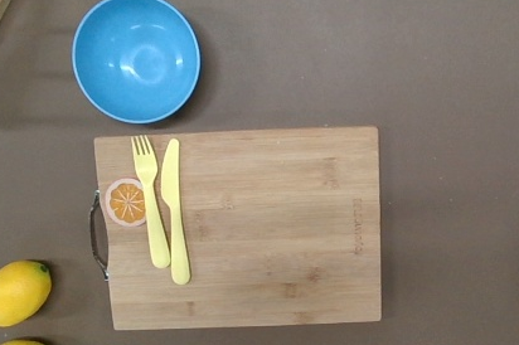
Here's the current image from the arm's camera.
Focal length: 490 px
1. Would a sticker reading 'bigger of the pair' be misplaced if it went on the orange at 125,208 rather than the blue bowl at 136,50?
Yes
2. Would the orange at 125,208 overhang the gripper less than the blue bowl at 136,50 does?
Yes
